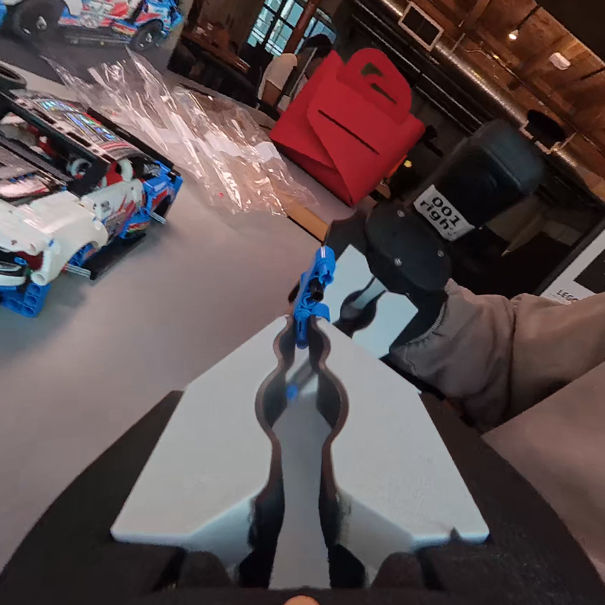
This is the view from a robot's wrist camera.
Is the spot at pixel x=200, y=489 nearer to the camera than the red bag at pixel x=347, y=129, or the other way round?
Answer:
spot at pixel x=200, y=489
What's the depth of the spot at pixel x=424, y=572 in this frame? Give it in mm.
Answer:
55
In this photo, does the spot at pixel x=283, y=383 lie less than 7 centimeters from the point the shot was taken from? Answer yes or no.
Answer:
no
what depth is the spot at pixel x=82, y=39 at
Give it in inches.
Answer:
22.3
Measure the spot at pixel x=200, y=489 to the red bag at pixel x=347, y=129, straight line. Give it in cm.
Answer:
110.2
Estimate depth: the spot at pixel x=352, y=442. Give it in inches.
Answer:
3.1
